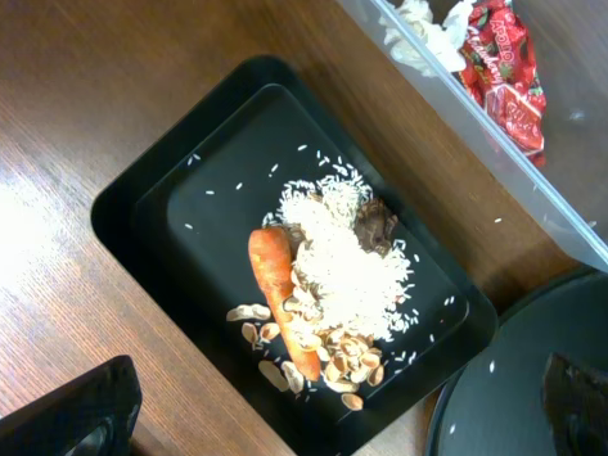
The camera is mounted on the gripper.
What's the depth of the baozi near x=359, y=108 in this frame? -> Not found
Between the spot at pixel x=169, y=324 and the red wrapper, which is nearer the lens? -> The red wrapper
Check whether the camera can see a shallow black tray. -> Yes
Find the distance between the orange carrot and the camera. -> Approx. 322mm
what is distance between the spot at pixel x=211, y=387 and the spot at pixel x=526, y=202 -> Approx. 293mm
